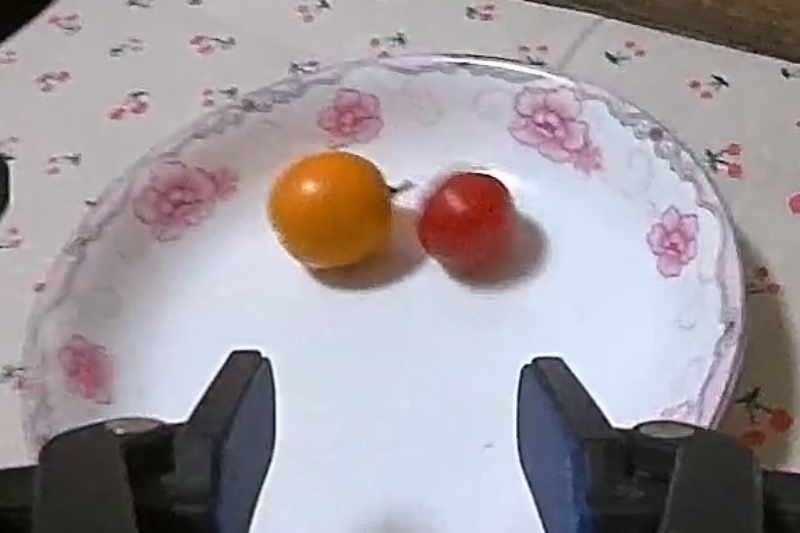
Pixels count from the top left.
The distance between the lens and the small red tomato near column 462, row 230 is 27.9 cm.
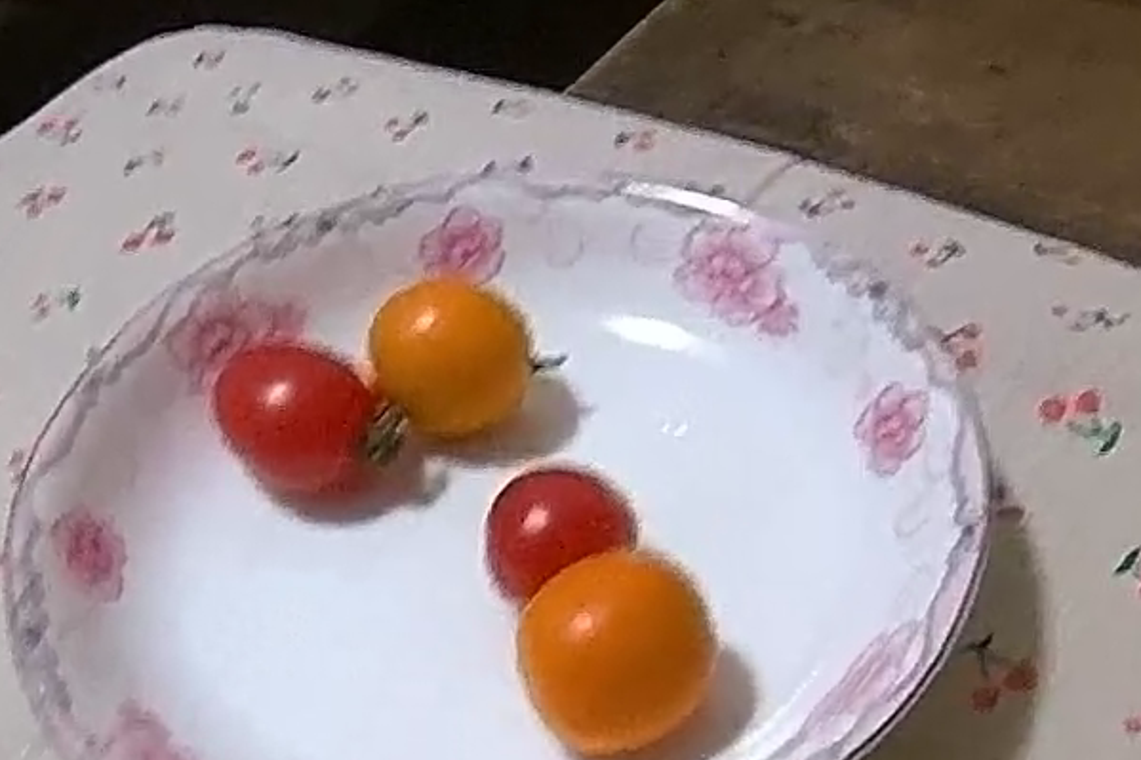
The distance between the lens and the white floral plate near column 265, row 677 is 27.4 cm.
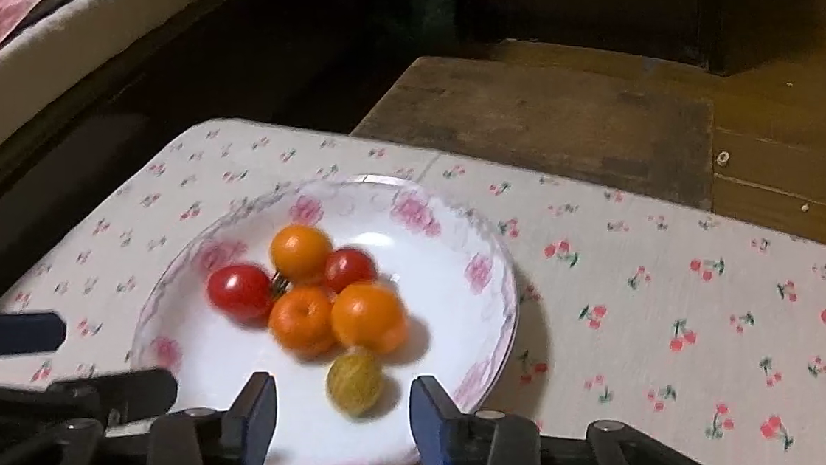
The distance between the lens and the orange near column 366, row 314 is 24.3 cm.
